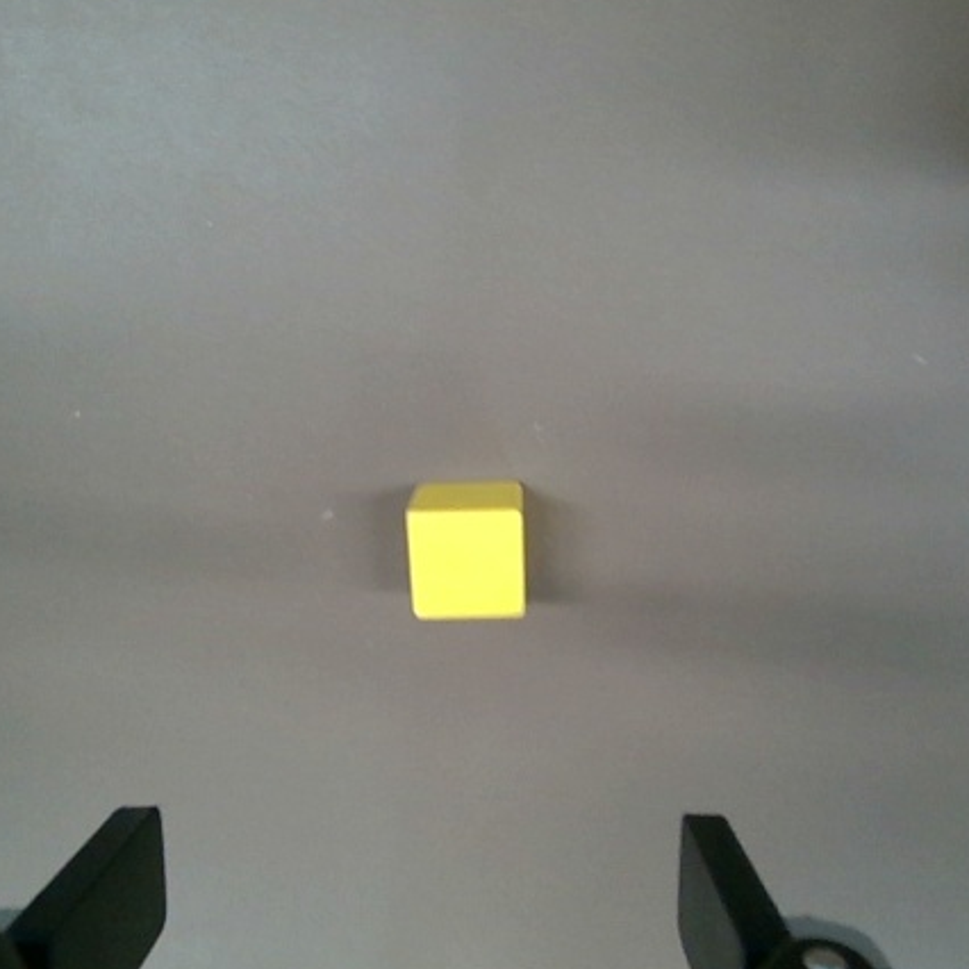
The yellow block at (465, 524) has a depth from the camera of 38 cm.
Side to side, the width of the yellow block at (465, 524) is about 5 cm.
